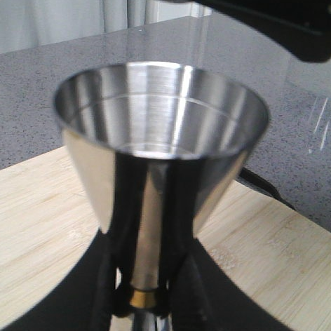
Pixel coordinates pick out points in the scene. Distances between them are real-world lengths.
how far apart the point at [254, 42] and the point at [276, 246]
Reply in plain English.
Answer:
Just about 0.553 metres.
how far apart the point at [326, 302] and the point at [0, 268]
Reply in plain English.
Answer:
Just about 0.207 metres.
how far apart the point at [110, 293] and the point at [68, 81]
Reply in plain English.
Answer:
Just about 0.052 metres.
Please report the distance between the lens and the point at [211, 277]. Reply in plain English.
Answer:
Somewhere near 0.080 metres.
